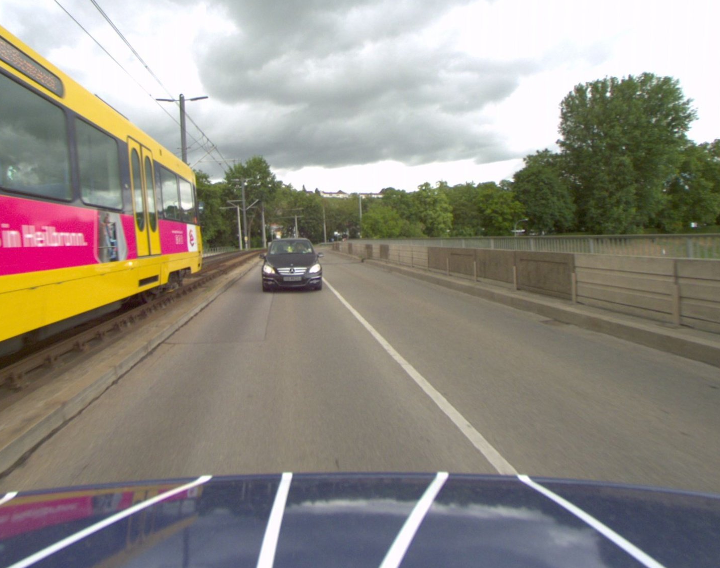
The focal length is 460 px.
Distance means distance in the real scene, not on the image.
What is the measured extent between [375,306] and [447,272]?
438 centimetres

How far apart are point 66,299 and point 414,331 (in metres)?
5.83

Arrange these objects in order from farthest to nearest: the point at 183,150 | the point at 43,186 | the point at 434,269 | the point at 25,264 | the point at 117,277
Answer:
the point at 183,150, the point at 434,269, the point at 43,186, the point at 117,277, the point at 25,264

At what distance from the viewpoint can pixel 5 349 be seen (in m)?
3.75

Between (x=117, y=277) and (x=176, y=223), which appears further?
(x=176, y=223)

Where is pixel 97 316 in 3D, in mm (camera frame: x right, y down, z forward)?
(-3490, 443, 5656)

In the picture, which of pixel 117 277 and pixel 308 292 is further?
pixel 308 292

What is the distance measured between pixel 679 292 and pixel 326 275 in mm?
15407

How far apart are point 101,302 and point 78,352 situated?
3.23ft

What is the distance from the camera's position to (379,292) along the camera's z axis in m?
14.4

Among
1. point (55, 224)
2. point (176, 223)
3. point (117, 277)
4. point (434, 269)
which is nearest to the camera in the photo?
point (55, 224)

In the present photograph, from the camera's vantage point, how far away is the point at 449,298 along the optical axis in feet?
42.6

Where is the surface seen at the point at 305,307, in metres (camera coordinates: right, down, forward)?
(-1.47, 0.58, 11.54)

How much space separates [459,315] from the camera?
10.3 metres

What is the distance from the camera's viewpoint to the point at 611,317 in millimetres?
7967

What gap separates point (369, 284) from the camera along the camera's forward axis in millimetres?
16963

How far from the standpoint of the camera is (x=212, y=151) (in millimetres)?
23887

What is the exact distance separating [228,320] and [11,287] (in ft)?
18.7

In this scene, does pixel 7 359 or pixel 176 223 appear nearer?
pixel 7 359

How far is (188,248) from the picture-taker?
1094 centimetres

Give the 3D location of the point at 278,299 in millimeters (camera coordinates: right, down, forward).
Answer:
(-2370, 414, 12713)

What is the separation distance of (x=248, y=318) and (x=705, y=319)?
23.9ft

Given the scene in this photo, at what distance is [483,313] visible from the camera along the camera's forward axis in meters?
10.6
